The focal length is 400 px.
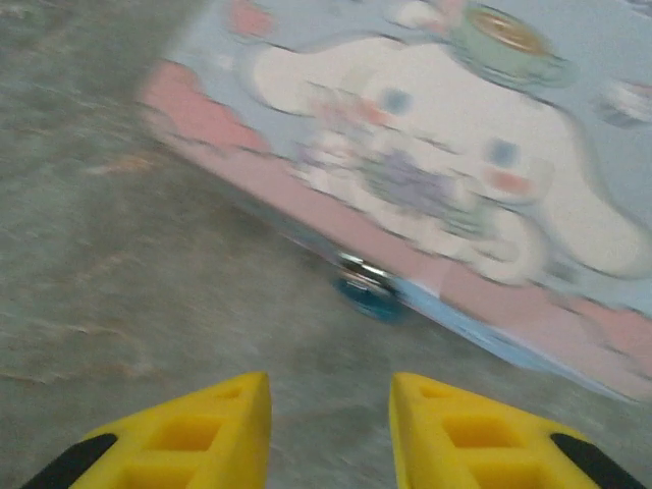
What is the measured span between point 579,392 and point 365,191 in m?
0.14

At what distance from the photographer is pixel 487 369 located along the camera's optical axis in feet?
0.56

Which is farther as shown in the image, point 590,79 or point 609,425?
point 609,425

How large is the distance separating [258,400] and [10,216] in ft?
0.65

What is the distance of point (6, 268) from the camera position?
194 millimetres

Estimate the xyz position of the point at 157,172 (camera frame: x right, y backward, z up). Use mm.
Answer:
(-87, -200, 35)

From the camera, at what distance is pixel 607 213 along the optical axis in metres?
0.11

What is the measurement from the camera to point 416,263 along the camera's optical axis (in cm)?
10.8

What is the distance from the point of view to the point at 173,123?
12.2 centimetres

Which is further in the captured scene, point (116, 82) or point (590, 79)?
point (116, 82)

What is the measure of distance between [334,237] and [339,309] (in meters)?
0.08

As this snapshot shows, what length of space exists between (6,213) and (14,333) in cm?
6.1

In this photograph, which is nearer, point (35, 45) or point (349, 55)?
point (349, 55)

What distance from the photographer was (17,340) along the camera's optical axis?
0.19 m

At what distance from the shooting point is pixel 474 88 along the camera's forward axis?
0.12 m

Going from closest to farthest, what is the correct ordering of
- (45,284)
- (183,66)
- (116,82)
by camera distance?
(183,66) < (45,284) < (116,82)

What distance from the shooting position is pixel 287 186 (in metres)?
0.12

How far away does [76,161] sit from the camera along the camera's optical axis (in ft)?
0.67

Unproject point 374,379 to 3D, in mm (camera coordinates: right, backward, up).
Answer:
(19, -173, -60)

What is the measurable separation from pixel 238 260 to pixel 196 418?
0.12 m

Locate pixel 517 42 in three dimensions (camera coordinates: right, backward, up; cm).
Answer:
(5.7, -12.0, 6.1)

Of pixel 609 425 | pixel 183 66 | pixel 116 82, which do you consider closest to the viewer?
pixel 183 66

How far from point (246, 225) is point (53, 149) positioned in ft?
0.37
